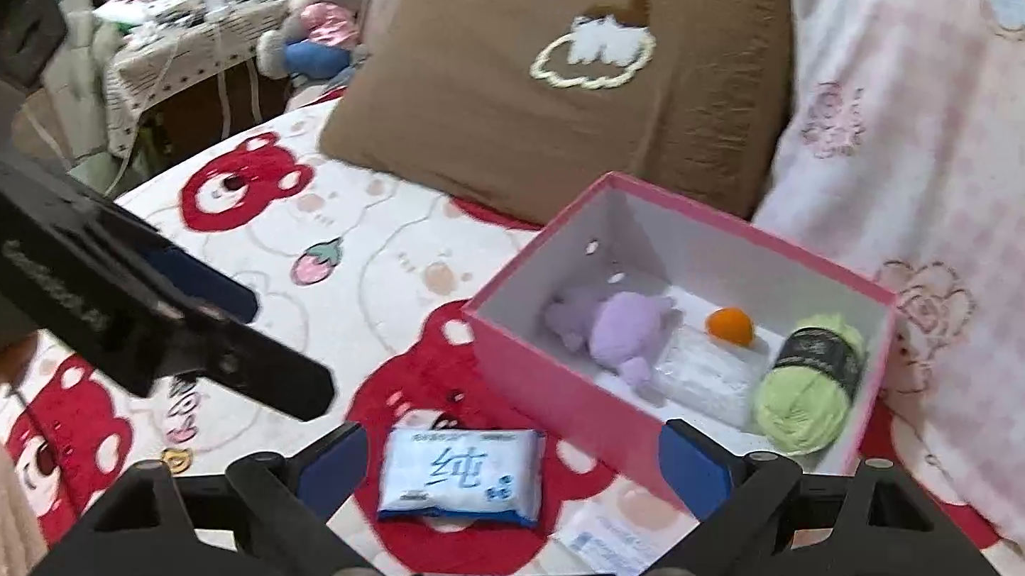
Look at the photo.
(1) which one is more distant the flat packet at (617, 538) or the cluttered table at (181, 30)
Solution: cluttered table
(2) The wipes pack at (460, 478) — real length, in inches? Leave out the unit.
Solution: 5.0
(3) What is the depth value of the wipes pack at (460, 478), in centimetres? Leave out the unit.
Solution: 38.1
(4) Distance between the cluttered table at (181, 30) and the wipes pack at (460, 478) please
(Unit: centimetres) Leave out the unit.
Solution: 135.1
